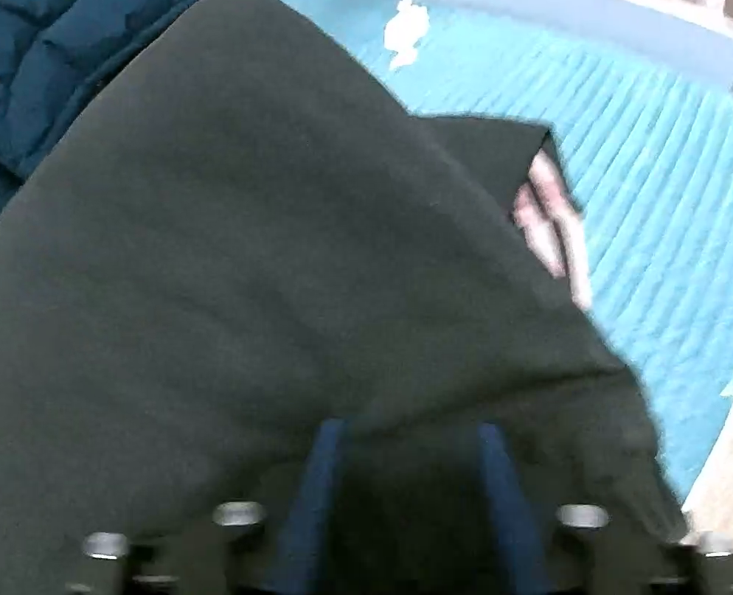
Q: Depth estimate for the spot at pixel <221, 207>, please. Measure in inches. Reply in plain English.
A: In this image, the depth of the spot at pixel <221, 207> is roughly 5.6 inches.
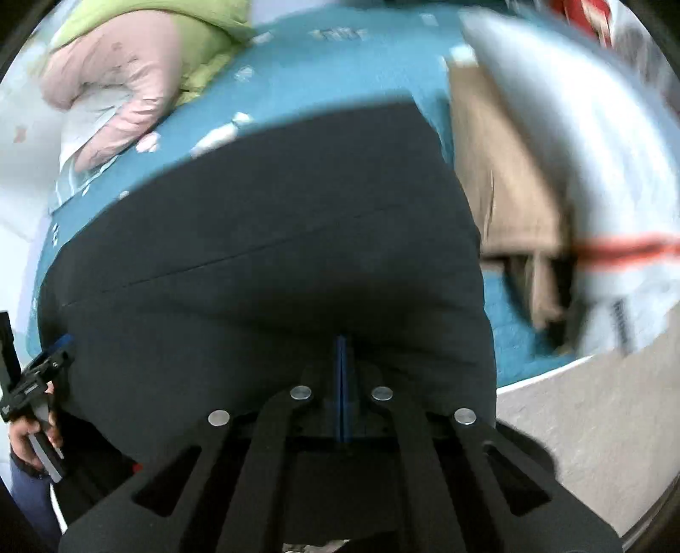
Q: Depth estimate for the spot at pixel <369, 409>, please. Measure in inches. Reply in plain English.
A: In this image, the depth of the spot at pixel <369, 409> is roughly 2.9 inches.
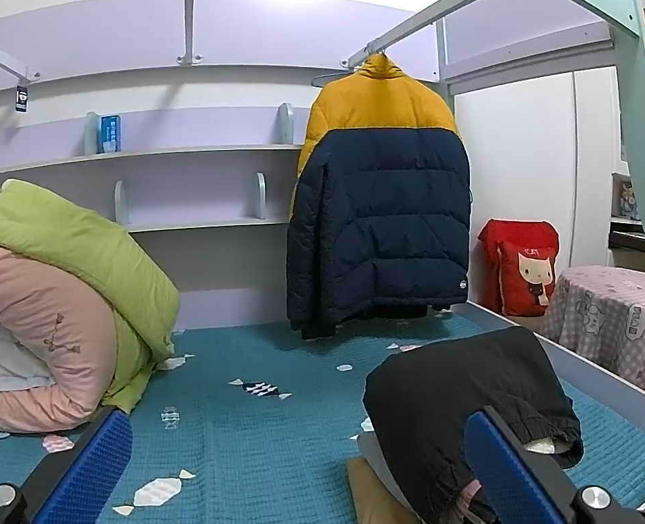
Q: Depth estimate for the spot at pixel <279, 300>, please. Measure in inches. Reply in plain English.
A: In this image, the depth of the spot at pixel <279, 300> is roughly 62.0 inches.
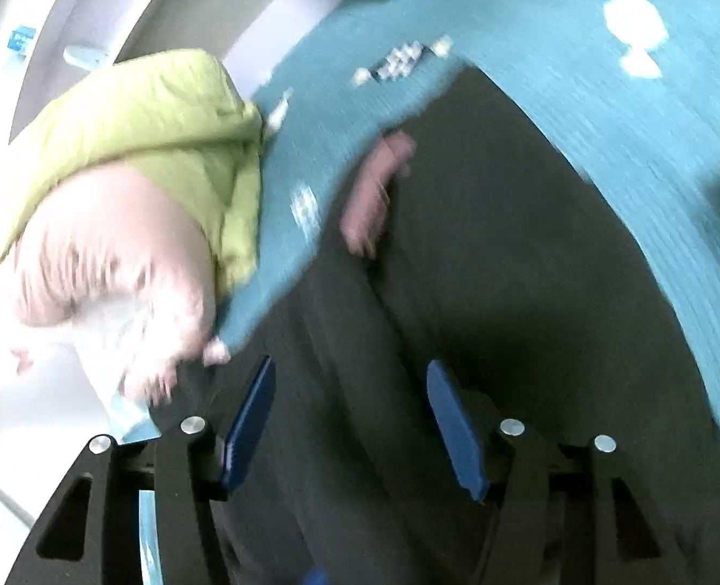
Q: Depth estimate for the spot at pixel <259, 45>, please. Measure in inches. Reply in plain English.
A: In this image, the depth of the spot at pixel <259, 45> is roughly 27.5 inches.
